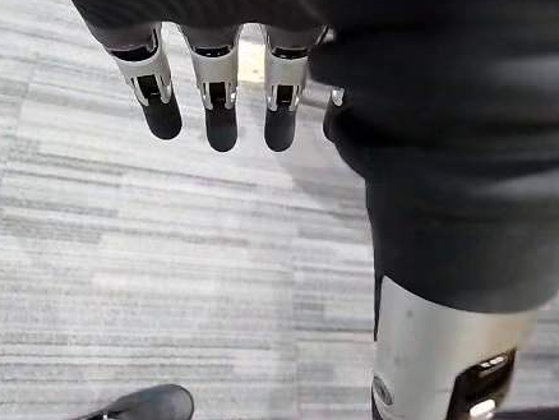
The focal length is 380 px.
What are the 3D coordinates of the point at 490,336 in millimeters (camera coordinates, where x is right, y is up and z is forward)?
(46, -28, 85)

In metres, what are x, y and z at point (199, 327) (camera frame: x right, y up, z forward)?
(-0.122, -0.180, 0.571)

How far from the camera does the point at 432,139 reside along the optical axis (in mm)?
65

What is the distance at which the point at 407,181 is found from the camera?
7.1cm

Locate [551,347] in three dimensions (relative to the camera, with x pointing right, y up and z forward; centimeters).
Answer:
(56.0, -28.6, 80.3)

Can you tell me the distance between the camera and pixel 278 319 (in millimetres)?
614

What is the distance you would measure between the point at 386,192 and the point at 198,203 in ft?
2.023

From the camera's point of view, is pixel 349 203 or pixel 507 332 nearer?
pixel 507 332

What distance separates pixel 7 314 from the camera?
507 millimetres

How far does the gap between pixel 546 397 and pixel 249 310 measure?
0.607m

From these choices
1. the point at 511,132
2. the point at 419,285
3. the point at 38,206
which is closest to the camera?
the point at 511,132

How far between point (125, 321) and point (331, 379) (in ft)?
1.074

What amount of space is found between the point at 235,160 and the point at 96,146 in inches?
9.67

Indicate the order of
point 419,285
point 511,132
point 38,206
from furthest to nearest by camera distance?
point 38,206 > point 419,285 > point 511,132

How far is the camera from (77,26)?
78.3 cm

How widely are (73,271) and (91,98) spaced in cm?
33.0

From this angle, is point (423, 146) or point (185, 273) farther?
point (185, 273)

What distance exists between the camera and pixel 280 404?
55.3 cm

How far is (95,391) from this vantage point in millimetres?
492

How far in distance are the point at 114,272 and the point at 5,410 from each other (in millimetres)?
217

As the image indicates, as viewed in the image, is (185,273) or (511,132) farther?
(185,273)

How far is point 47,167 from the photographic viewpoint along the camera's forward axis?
2.029 feet

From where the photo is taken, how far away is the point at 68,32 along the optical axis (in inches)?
30.11
